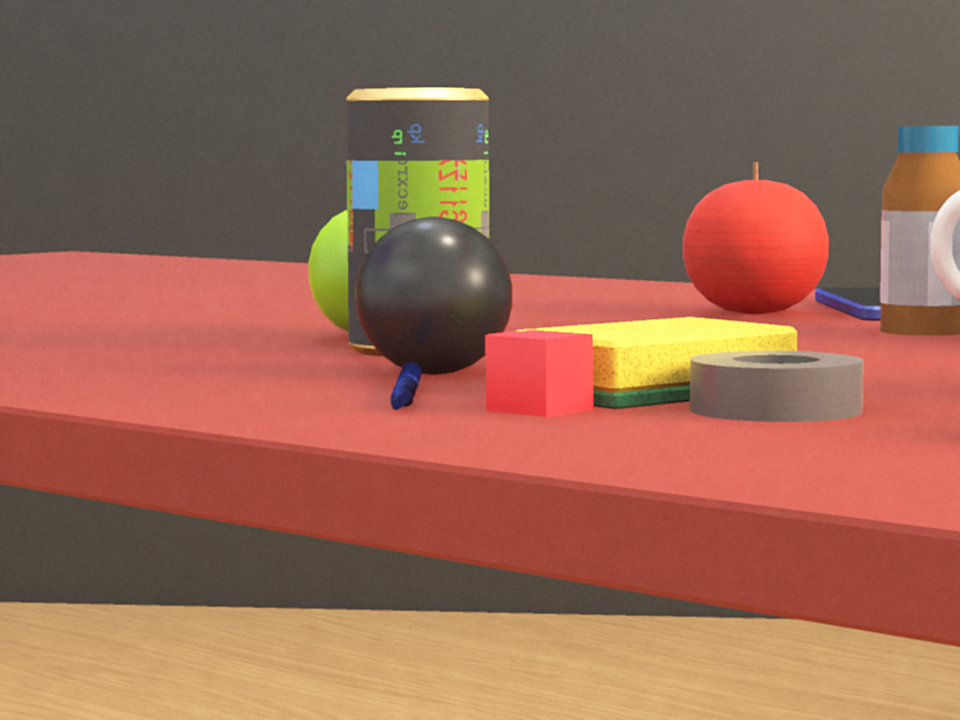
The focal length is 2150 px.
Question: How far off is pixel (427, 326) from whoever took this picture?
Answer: 34.6 inches, roughly.

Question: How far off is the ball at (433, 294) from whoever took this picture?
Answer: 34.5 inches, roughly.

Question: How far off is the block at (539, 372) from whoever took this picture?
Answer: 30.5 inches, roughly.

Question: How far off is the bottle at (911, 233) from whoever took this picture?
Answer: 42.4 inches, roughly.

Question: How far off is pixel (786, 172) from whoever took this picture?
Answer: 144.6 inches, roughly.

